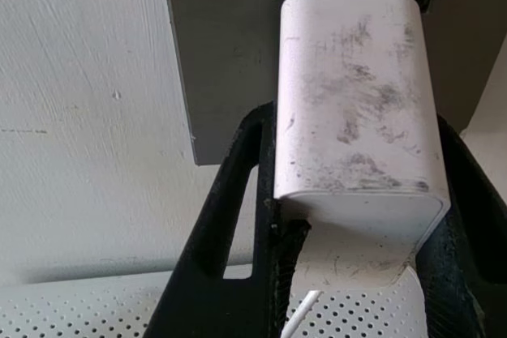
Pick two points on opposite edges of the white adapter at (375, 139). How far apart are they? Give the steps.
Actual size ~ 3.0 cm
Edge pixels: (277, 139), (439, 139)
Apparent size = 439 - 277 = 162 px
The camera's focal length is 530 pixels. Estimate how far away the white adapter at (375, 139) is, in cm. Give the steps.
Depth = focal length * actual size / apparent size = 530 * 3.0 / 162 = 9.8 cm
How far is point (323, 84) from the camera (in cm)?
10.2
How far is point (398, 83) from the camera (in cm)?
10.2
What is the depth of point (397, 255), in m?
0.109
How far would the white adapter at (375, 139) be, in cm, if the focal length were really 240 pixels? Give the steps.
Depth = focal length * actual size / apparent size = 240 * 3.0 / 162 = 4.4 cm
